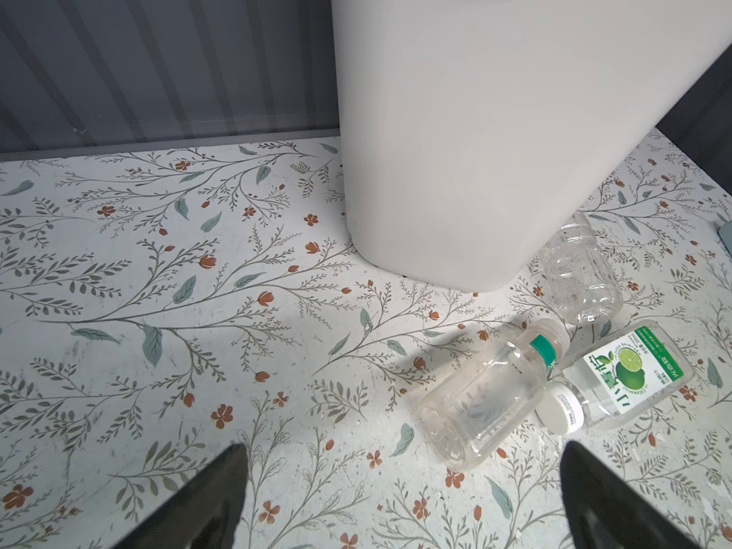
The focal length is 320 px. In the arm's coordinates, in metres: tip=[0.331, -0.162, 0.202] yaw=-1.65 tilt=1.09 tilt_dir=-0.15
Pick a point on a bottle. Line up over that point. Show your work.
Bottle: pixel (478, 404)
Going straight down, the gripper lands at: (366, 498)
Offset right in the picture ≈ 0.075 m
Offset up in the picture ≈ 0.051 m
Picture right, in the arm's axes = (cos(yaw), sin(yaw)) = (cos(-1.65), sin(-1.65)) = (-0.079, -0.997)
Picture up, in the arm's axes = (-sin(yaw), cos(yaw)) = (0.997, -0.079)
Move = offset right × picture right + offset up × picture up = 0.075 × (-0.079, -0.997) + 0.051 × (0.997, -0.079) = (0.045, -0.079) m
Target = tip + move = (0.331, -0.162) + (0.045, -0.079) = (0.376, -0.241) m
Distance to move = √(0.045² + (-0.079)²) = 0.091 m
Lined up to begin with (within 0.02 m)? 0.091 ≥ 0.02, so no
